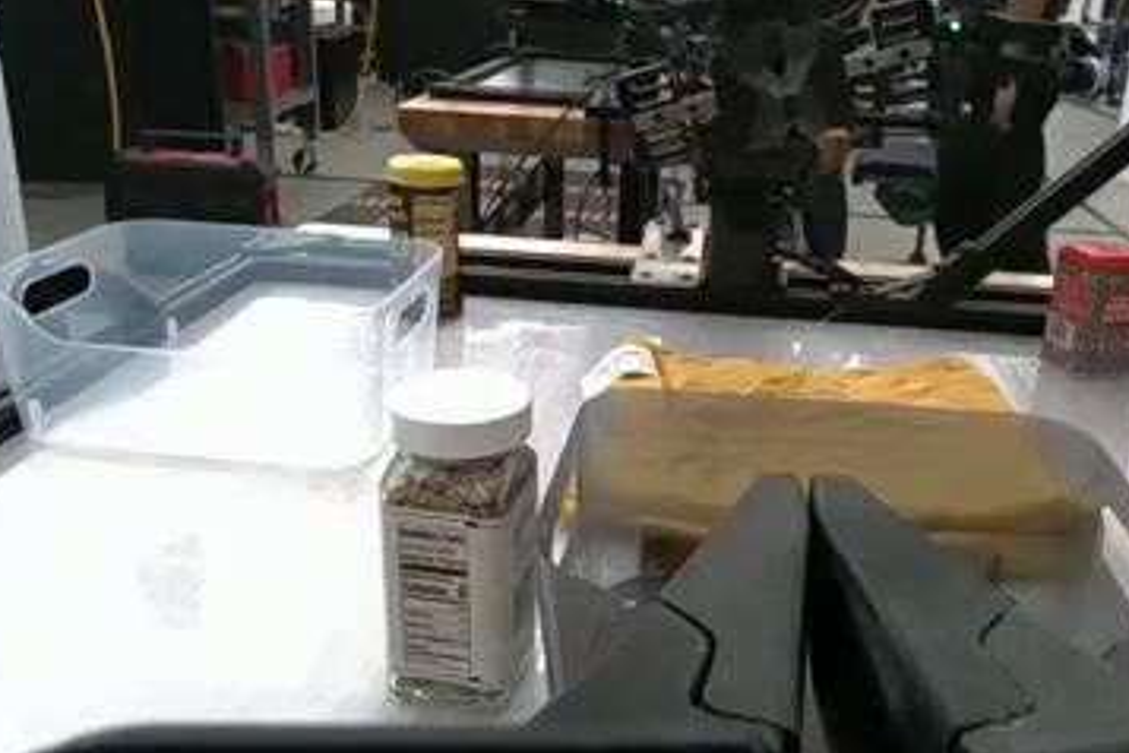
Please estimate the real-world length of the white-capped jar near column 463, row 469, taking its longest visible dimension.
1) 4.4 in
2) 2.5 in
1)
What width must the gripper clear to close on the white cap near column 453, row 406?
1) 1.0 in
2) 1.6 in
2)
How wide should I open the fingers to get around the white-capped jar near column 463, row 469?
1) 0.9 in
2) 1.8 in
2)
Distance between the white cap near column 453, row 406 and the white-capped jar near column 463, row 469 please
Give it in inches.
0.8 in.
